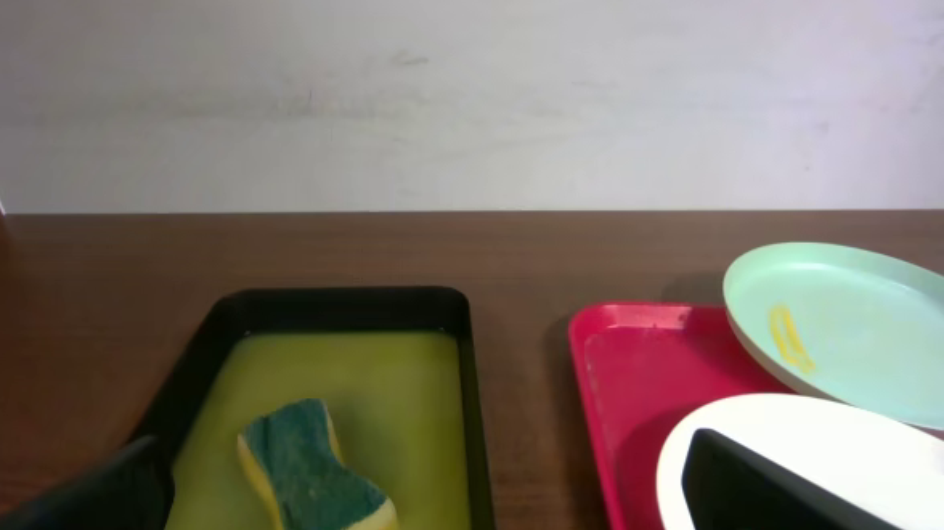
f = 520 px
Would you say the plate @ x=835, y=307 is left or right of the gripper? right
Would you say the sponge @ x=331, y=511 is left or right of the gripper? left
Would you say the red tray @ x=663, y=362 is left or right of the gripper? right
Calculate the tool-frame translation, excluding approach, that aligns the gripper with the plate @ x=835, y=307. right 31.4 cm / down 12.5 cm
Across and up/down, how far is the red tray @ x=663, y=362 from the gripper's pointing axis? right 16.7 cm / down 14.8 cm
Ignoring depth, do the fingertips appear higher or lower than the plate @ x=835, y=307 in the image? lower
